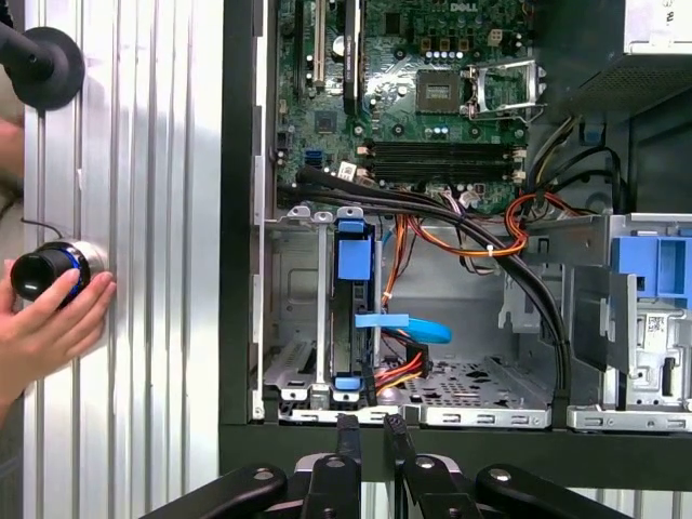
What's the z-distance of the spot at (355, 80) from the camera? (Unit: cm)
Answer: Its depth is about 35.1 cm.
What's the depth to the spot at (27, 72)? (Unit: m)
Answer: Maybe 0.420 m.
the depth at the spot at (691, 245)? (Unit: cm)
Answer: Looks like 26.5 cm.
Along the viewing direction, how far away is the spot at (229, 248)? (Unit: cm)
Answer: It's roughly 26.9 cm from the lens.
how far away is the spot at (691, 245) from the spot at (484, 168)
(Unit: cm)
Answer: Just about 18.8 cm.
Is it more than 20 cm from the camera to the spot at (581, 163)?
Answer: Yes.
